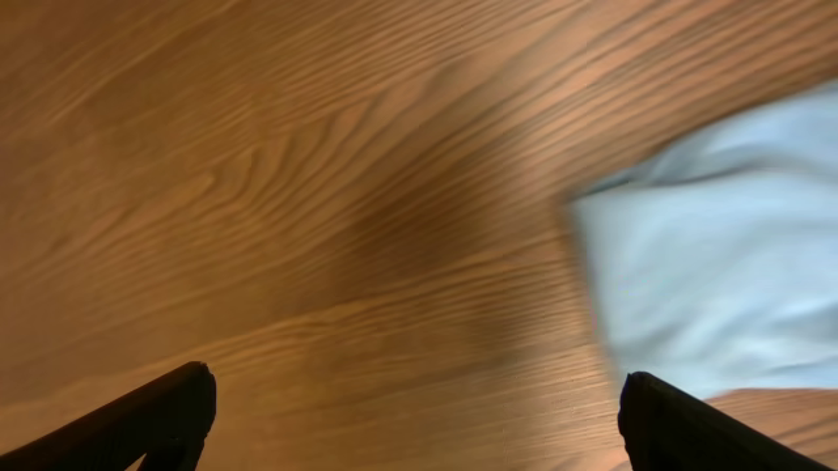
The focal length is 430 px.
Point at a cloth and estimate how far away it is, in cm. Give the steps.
Location: (709, 224)
Edge pixels: (704, 130), (723, 391)
Apparent span = sqrt((723 - 704)^2 + (391 - 130)^2) = 262 px
Physical span: about 16.6 cm
Distance from the camera = focal length * physical span / apparent span = 430 * 16.6 / 262 = 27.2 cm
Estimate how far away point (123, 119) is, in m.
0.31
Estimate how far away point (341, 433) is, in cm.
33.4
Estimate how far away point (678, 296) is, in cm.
26.3
